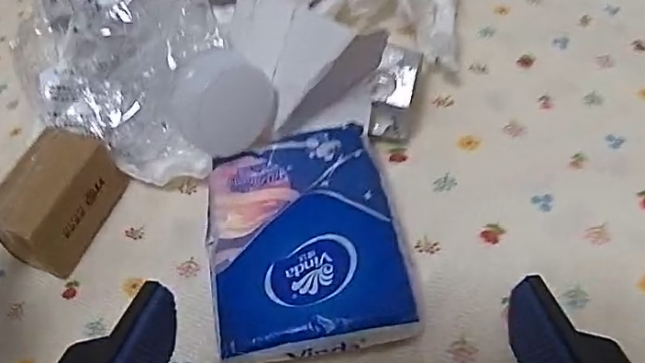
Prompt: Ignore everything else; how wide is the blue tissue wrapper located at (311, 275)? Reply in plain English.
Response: Roughly 54 mm.

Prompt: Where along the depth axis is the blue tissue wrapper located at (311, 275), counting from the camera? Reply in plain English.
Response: Maybe 147 mm.

